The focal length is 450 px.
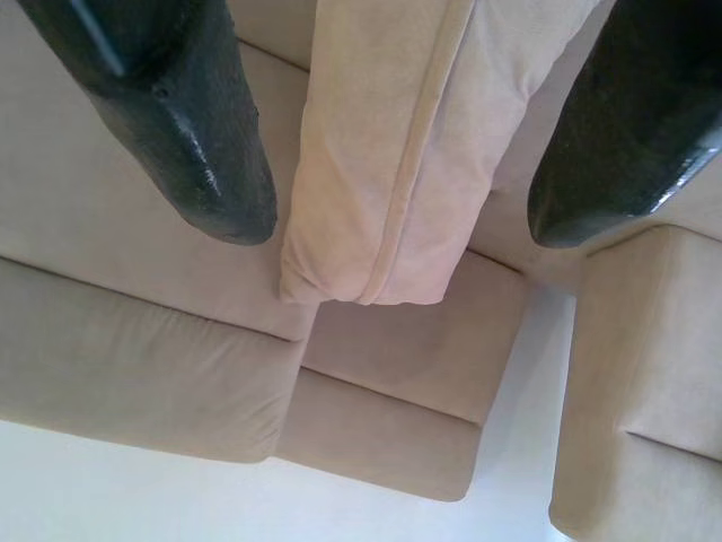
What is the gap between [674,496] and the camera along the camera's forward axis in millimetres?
844

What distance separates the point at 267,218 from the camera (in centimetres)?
10.2

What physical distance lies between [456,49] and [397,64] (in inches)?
2.19

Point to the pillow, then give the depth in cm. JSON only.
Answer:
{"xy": [395, 147], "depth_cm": 48.1}

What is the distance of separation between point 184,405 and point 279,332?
164 mm

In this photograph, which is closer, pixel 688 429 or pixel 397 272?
pixel 397 272

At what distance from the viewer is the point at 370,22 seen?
0.417 meters

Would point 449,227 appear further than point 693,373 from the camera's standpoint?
No

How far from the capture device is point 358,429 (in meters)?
1.008

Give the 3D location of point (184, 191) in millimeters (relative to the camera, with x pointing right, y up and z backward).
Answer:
(-28, 14, -70)

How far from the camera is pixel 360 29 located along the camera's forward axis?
0.425m

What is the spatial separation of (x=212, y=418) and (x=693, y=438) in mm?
871

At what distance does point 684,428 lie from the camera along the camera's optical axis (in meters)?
0.856

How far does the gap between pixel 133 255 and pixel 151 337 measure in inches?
4.51

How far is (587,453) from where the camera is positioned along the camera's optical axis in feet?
2.833

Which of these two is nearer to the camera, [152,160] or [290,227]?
[152,160]

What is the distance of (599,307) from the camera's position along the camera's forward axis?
0.928 m

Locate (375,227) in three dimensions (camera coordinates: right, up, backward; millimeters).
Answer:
(15, 65, -550)
